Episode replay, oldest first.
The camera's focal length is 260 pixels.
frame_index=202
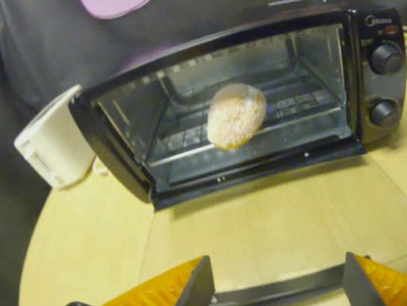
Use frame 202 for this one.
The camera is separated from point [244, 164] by 28.6cm.
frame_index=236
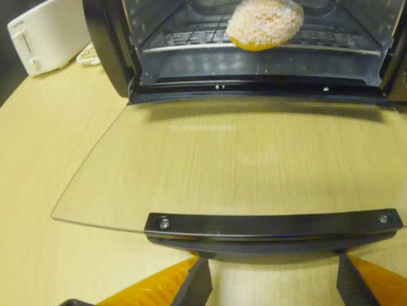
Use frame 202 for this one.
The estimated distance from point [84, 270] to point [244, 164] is 29.1cm.
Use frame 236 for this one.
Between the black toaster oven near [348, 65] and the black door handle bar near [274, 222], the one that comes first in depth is the black door handle bar.
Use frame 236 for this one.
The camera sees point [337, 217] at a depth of 13.2cm.
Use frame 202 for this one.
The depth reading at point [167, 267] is 26.4cm.
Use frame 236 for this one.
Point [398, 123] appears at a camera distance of 21.1cm.
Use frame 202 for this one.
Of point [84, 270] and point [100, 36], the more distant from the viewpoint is point [100, 36].
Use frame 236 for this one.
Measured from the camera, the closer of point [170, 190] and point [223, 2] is point [170, 190].
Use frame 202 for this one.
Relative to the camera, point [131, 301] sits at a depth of 9.3cm.
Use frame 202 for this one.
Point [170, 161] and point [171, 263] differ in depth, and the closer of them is point [171, 263].
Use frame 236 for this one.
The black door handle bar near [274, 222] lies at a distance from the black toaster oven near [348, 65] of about 21.5cm.
